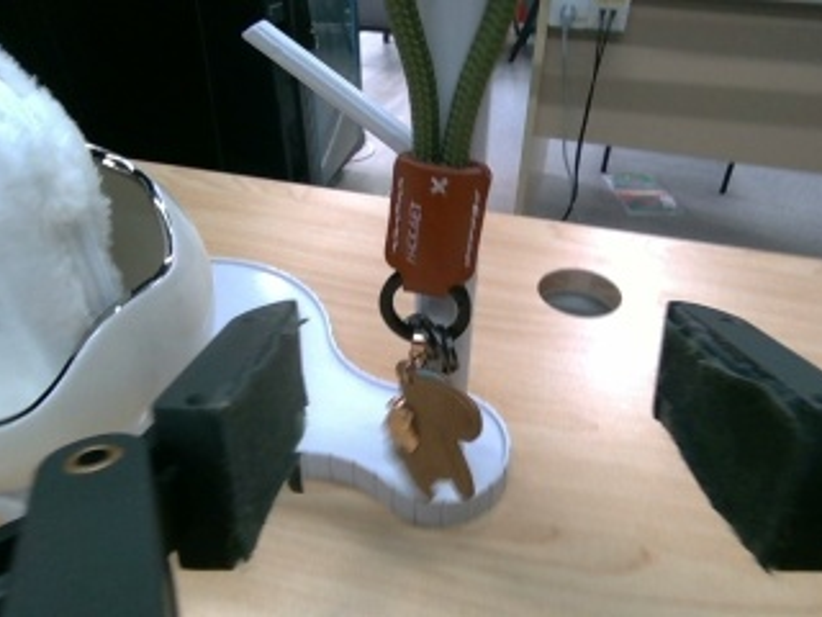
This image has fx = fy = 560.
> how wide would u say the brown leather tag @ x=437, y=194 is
~0.9 inches.
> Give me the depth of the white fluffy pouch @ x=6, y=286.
~6.6 inches.
